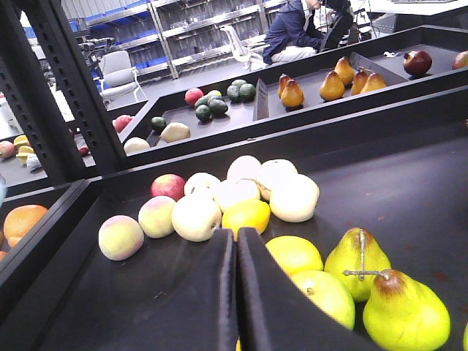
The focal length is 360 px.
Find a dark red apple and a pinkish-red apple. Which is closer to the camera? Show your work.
Dark red apple: pixel (418, 61), depth ≈ 108.7 cm
Pinkish-red apple: pixel (168, 184), depth ≈ 74.3 cm
Depths: 74.3 < 108.7
Closer to the camera: pinkish-red apple
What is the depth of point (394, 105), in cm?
78.2
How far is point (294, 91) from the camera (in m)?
1.148
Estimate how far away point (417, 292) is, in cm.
33.9
